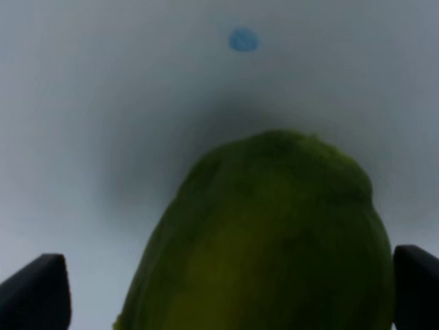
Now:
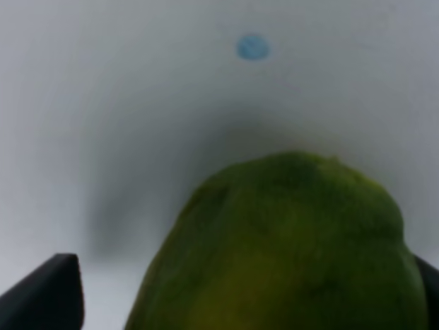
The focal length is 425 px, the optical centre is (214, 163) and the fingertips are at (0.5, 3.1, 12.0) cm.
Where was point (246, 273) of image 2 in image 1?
[233, 233]
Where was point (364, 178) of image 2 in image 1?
[338, 152]
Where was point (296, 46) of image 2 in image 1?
[282, 39]
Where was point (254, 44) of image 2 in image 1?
[244, 37]
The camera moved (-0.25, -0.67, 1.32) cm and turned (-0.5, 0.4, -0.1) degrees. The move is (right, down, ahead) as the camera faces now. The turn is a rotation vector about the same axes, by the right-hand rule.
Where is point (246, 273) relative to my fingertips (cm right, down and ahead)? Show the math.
Same point in image 1: (233, 233)
Lens distortion: small
With the camera's turn undone = (233, 233) rotated by (0.5, -0.4, 0.1) degrees = (230, 229)
Parallax in y = 229 - 273 = -44 px
Pixels from centre = 229 - 163 = 66 px
Depth = (focal length · move down - pixels from centre · move ahead) / parallax = (425 · (-0.67) - 66 · 1.32) / (-44) = (-284.75 - 87.12) / (-44) = -371.87 / (-44) = 8.5 cm
Right of the camera = (x - centre x) · depth / focal length = (246 - 214) · 8.5 / 425 = 0.6 cm
Down from the camera = (y - centre y) · depth / focal length = (273 - 163) · 8.5 / 425 = 2.2 cm
From the fingertips = (right, down, depth) - fingertips = (0.6, 2.2, 8.5) - (0.5, 3.1, 12.0) = (0.1, -0.9, -3.5) cm
Between the fingers? no
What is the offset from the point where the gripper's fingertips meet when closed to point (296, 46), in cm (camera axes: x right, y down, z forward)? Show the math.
Same point in image 1: (282, 39)
Lens distortion: small
With the camera's turn undone = (282, 39) rotated by (0.5, -0.4, 0.1) degrees = (279, 35)
Parallax in x = 279 - 296 = -17 px
Pixels from centre = 279 - 214 = 65 px
Depth = (focal length · move right - pixels from centre · move ahead) / parallax = (425 · (-0.25) - 65 · 1.32) / (-17) = (-106.25 - 85.8) / (-17) = -192.05 / (-17) = 11.3 cm
Right of the camera = (x - centre x) · depth / focal length = (296 - 214) · 11.3 / 425 = 2.2 cm
Down from the camera = (y - centre y) · depth / focal length = (46 - 163) · 11.3 / 425 = -3.1 cm
From the fingertips = (right, down, depth) - fingertips = (2.2, -3.1, 11.3) - (0.5, 3.1, 12.0) = (1.7, -6.2, -0.7) cm
Between the fingers? no
